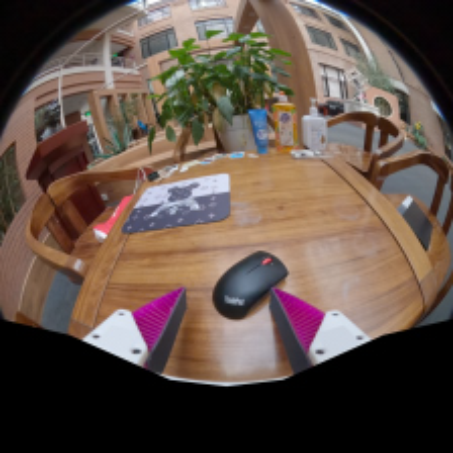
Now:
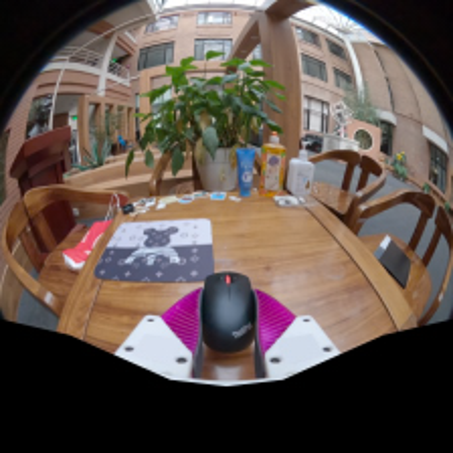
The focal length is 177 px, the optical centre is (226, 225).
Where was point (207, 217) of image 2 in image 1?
[226, 172]
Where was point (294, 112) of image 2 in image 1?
[307, 77]
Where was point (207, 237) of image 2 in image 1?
[225, 187]
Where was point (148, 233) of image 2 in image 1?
[172, 191]
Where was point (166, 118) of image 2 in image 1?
[181, 94]
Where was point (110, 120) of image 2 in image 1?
[126, 108]
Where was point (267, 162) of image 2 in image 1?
[279, 120]
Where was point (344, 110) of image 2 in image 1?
[359, 76]
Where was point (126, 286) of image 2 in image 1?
[150, 234]
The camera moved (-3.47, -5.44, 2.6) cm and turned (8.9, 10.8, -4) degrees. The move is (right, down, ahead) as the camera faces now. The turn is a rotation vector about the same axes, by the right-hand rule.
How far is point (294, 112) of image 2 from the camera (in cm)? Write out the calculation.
Same point in image 1: (307, 77)
Lens distortion: too large to triangulate
Depth: about 134.3 cm
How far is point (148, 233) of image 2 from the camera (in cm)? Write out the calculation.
Same point in image 1: (172, 191)
Lens distortion: too large to triangulate
Depth: about 40.0 cm
